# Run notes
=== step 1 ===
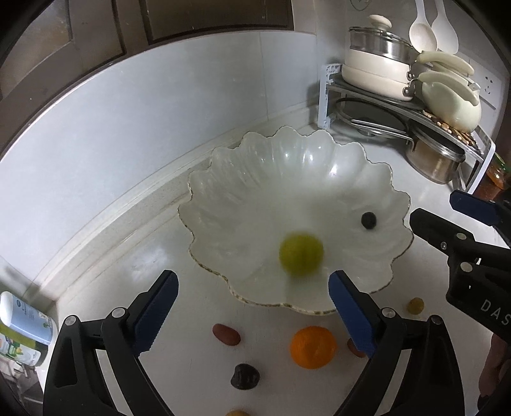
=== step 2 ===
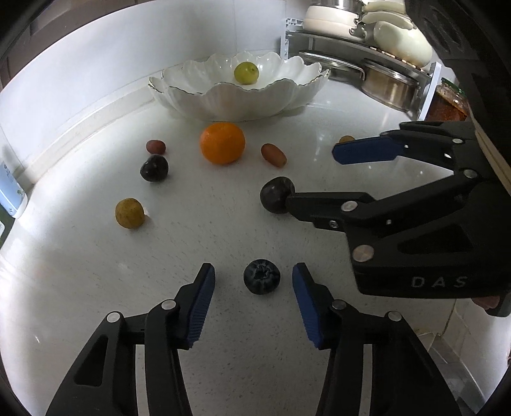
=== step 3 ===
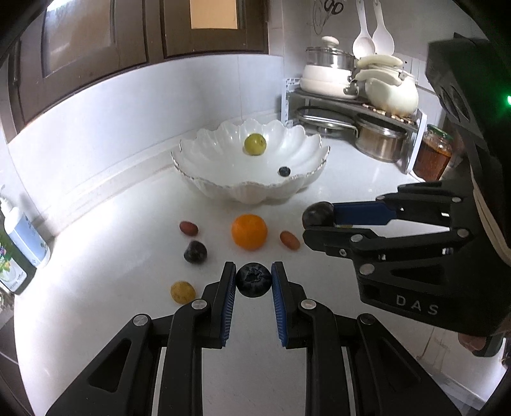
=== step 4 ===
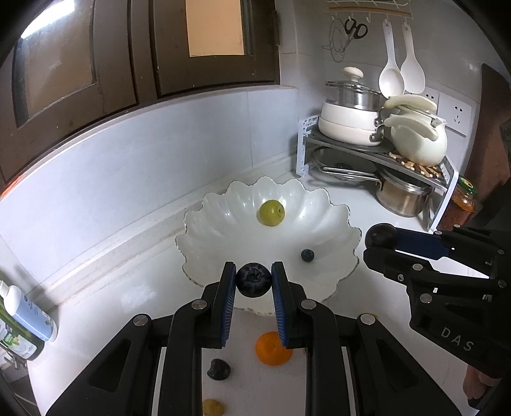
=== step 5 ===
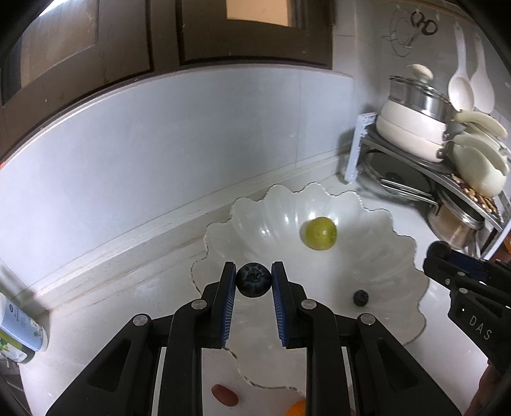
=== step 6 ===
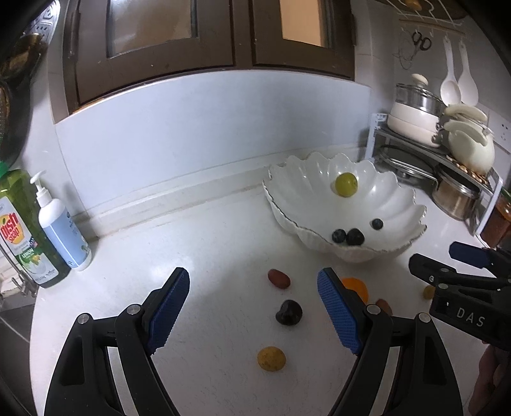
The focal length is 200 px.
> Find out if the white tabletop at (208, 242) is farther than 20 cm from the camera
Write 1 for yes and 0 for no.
1
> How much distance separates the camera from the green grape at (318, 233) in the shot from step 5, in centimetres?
25.8 cm.
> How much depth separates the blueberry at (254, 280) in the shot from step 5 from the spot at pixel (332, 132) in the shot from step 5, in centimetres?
27.4 cm.
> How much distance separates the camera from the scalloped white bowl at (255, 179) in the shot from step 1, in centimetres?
30.3 cm.
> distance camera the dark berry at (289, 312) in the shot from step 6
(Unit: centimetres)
18.3 cm.
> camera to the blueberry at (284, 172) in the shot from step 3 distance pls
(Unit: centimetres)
34.8 cm.
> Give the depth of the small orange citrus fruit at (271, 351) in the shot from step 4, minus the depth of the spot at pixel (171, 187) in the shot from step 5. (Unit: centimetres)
-7.4 cm.
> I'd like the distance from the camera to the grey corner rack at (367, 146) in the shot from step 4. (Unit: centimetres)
37.7 cm.
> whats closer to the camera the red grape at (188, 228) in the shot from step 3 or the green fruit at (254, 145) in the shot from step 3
The red grape.
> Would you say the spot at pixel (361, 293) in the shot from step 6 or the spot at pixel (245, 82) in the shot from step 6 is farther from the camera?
The spot at pixel (245, 82) in the shot from step 6.
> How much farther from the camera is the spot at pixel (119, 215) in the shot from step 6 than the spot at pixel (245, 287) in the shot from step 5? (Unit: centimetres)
20.8 cm.
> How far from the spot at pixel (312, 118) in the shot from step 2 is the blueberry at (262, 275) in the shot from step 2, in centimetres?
24.1 cm.
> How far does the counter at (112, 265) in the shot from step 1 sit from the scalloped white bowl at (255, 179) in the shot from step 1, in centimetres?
27.5 cm.
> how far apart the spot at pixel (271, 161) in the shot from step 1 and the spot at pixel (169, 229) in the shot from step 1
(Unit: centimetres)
19.4 cm.
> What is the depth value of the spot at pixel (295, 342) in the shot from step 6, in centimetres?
17.3 cm.
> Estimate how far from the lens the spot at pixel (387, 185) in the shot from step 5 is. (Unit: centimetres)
30.4 cm.
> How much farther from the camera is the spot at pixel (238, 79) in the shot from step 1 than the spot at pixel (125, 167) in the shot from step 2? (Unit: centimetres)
8.0 cm.
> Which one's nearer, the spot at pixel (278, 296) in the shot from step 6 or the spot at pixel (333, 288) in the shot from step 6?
The spot at pixel (333, 288) in the shot from step 6.
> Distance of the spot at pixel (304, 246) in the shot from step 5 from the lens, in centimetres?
28.4 cm.
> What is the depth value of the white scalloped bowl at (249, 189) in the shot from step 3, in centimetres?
23.9 cm.
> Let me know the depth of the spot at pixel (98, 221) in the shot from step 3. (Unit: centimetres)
29.9 cm.
